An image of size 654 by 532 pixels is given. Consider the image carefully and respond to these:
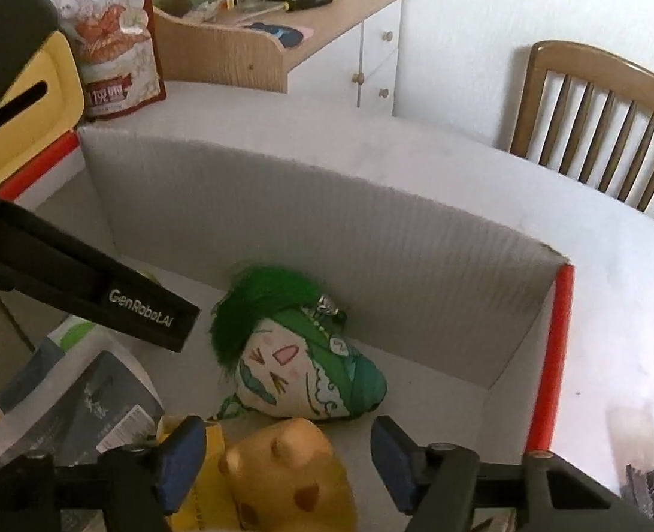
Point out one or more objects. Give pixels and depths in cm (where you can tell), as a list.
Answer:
- yellow spotted plush (293, 476)
- green-haired plush doll (293, 362): 20.1 cm

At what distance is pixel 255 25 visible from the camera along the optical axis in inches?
22.99

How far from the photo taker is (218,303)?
9.96 inches

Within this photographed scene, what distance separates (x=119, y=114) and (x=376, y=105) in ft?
1.897

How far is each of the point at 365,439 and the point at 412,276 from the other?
8.5 cm

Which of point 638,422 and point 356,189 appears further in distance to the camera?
point 638,422

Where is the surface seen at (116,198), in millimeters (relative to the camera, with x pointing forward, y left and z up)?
(256, 129, 45)

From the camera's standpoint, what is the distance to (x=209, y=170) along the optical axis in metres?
0.216

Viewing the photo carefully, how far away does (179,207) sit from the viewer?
0.242m

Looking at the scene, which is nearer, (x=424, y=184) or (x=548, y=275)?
(x=548, y=275)

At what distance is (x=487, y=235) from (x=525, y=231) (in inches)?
7.28

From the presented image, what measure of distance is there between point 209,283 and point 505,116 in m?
0.930

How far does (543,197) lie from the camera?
0.363 m

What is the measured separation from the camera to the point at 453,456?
0.086m

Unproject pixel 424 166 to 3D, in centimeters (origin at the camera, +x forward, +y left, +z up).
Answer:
(38.3, -8.6, 8.8)

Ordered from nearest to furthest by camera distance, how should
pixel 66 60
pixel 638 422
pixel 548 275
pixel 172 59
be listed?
pixel 548 275, pixel 638 422, pixel 66 60, pixel 172 59

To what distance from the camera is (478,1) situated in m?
0.810

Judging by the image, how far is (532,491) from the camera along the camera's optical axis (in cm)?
6.9
